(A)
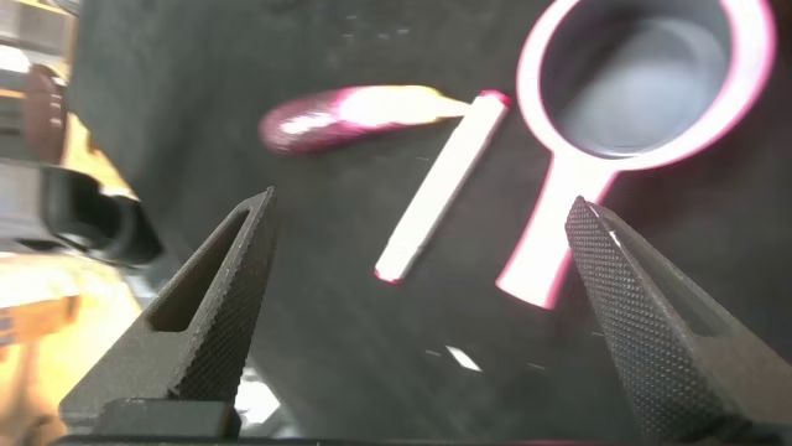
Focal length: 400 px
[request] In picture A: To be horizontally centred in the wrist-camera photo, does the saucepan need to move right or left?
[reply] left
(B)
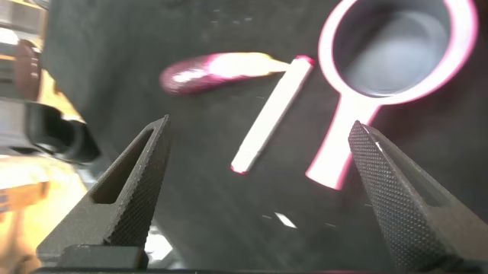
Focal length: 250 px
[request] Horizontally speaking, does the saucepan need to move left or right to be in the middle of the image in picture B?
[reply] left
